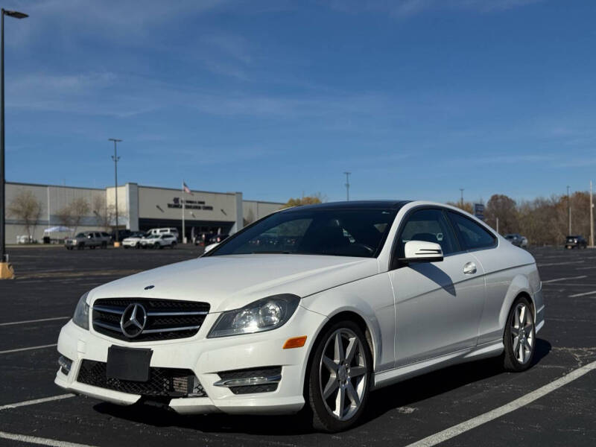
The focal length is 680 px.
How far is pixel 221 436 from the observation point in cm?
422

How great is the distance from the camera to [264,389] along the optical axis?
395 cm

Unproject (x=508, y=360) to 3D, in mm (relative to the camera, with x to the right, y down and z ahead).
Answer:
(1918, 1246, 6152)

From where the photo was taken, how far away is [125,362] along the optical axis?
405 cm

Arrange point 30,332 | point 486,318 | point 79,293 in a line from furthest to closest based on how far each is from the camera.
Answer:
point 79,293, point 30,332, point 486,318

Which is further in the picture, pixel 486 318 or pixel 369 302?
pixel 486 318

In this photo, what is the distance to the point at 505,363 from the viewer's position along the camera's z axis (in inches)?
244

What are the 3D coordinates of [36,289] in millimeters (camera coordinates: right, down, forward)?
(-6497, 1641, 16797)

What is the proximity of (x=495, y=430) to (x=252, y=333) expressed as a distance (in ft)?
5.73

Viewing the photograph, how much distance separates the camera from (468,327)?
18.3 ft

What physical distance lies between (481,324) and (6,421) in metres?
3.78

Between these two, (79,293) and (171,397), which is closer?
(171,397)

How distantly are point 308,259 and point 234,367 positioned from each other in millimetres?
1198

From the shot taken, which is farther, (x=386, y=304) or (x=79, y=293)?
(x=79, y=293)

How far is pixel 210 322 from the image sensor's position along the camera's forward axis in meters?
3.96

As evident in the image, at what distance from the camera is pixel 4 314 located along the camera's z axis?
11453 mm

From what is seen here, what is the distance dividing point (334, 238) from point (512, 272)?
6.58ft

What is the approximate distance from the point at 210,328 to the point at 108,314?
0.82 meters

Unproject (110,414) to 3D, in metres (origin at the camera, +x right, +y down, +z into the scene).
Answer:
(-1.33, 1.35, 4.78)

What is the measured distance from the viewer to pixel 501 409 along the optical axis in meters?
4.90

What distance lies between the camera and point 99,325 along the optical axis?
14.4ft

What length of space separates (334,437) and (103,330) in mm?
1611

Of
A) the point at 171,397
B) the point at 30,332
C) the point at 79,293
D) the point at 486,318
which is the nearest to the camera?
the point at 171,397
